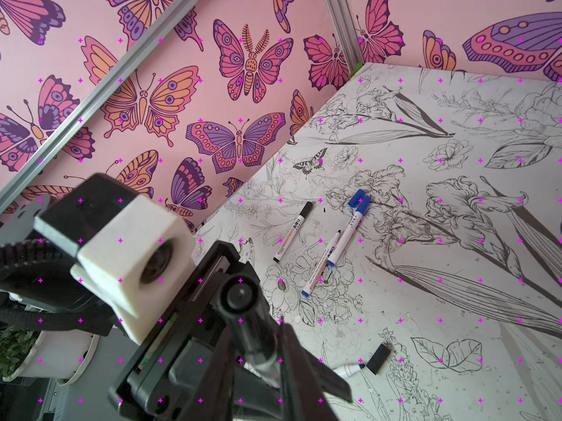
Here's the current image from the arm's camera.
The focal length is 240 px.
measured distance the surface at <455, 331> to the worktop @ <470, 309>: 3.1 centimetres
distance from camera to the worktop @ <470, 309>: 31.4 centimetres
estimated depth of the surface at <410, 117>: 50.8 centimetres
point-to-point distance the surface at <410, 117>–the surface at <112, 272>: 57.1 centimetres
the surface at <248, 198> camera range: 64.5 centimetres
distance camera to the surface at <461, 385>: 28.5 centimetres
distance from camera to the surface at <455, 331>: 31.0 centimetres
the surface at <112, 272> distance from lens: 7.0 centimetres
